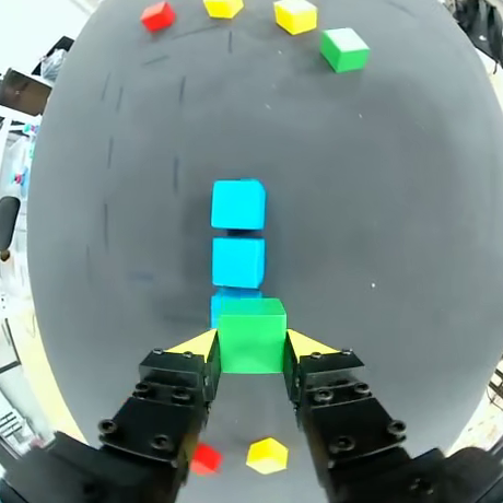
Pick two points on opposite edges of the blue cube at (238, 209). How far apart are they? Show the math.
True size ≈ 3.0 cm
Endpoints: (238, 180), (238, 229)
Size in the image = 229 - 180 = 49 px
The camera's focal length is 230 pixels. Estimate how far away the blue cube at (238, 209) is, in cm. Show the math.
Distance from the camera = focal length · true size / size in the image = 230 · 3.0 / 49 = 14.1 cm
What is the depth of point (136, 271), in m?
0.190
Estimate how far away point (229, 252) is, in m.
0.144
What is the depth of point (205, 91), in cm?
17.1
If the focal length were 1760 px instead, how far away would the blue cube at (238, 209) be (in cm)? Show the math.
Distance from the camera = focal length · true size / size in the image = 1760 · 3.0 / 49 = 107.8 cm
